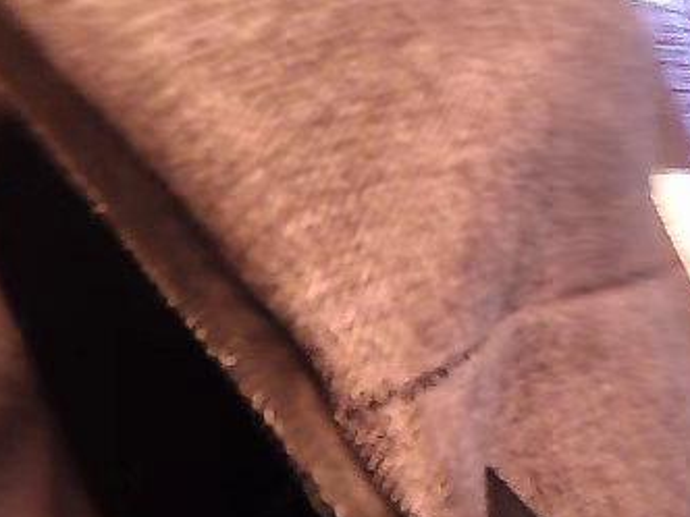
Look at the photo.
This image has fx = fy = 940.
- Of the two, the point at (464, 495) and the point at (7, 515), which is closest to the camera?
- The nearer one is the point at (464, 495).
- At what distance from the camera does the point at (11, 480) appear (centimeters)?
- Roughly 26.7 centimetres from the viewpoint.
- How far does the point at (522, 515) lie from the point of view of this shot (centimeters)?
- The camera is 10.9 centimetres from the point at (522, 515).
- Depth to the point at (11, 401), please. [centimeters]
- About 27.4 centimetres from the camera.
- Next, the distance between the point at (522, 515) and the point at (11, 401). [centimeters]
- Roughly 20.1 centimetres in a straight line.
